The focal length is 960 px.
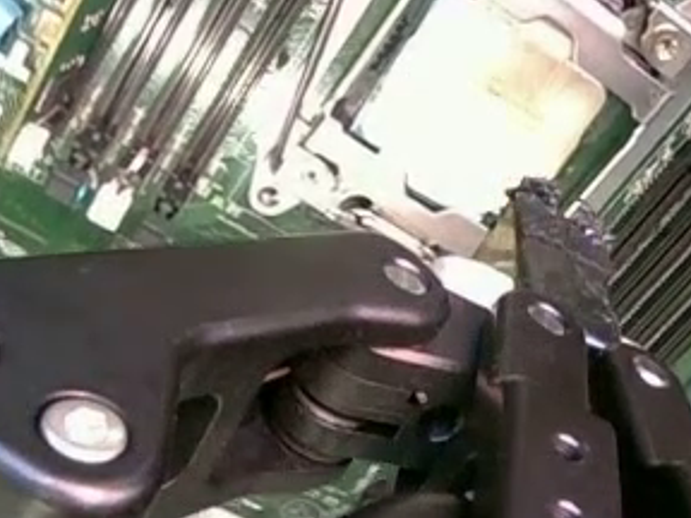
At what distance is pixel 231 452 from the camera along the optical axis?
0.106 meters

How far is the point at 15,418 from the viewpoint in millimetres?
70

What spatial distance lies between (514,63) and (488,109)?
0.011 meters

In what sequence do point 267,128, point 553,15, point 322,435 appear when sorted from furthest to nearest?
point 267,128 → point 553,15 → point 322,435

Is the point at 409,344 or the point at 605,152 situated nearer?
the point at 409,344

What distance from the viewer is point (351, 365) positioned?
0.106 meters

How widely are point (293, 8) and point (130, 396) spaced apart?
14.5 cm

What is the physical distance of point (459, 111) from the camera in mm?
207

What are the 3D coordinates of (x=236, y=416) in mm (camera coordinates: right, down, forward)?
(-11, 16, 100)

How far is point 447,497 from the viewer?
88mm

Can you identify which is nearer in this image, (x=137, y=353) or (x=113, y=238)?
(x=137, y=353)

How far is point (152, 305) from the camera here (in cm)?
8.9

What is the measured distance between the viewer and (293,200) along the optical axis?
0.229 meters

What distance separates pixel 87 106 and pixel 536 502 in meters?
0.165

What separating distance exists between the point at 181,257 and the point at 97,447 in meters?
0.030

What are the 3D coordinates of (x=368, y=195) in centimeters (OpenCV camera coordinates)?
(0.6, -1.4, 22.1)

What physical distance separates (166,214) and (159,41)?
1.48 inches

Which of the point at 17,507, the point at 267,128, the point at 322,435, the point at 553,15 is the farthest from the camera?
the point at 267,128

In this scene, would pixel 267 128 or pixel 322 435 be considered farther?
pixel 267 128

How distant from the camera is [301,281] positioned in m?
0.103

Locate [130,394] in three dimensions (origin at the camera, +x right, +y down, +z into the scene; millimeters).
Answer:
(-17, 11, 77)

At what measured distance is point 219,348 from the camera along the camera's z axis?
3.54 inches

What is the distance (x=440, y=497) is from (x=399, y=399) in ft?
0.077
